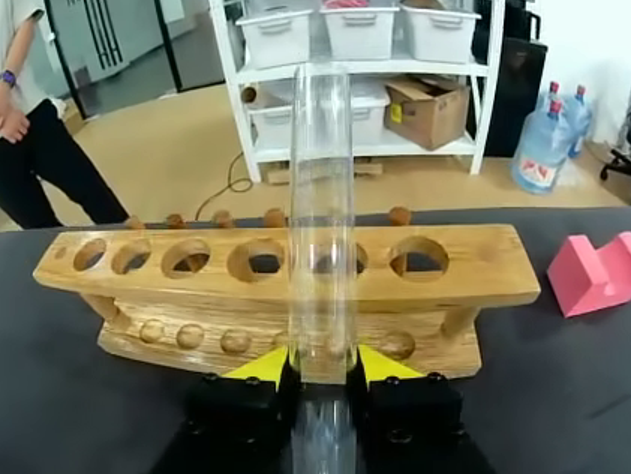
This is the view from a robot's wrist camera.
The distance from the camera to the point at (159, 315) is 7.2 in.
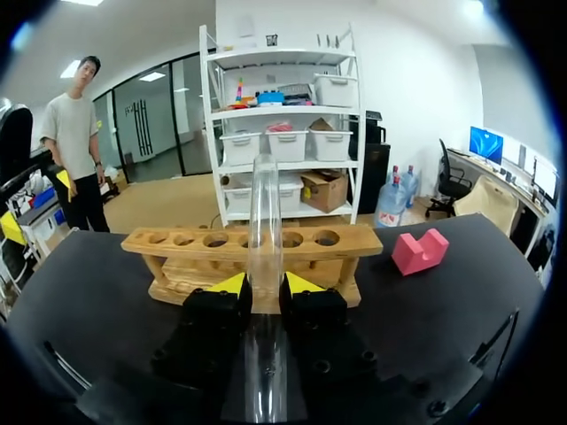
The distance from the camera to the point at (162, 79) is 93.3 in.
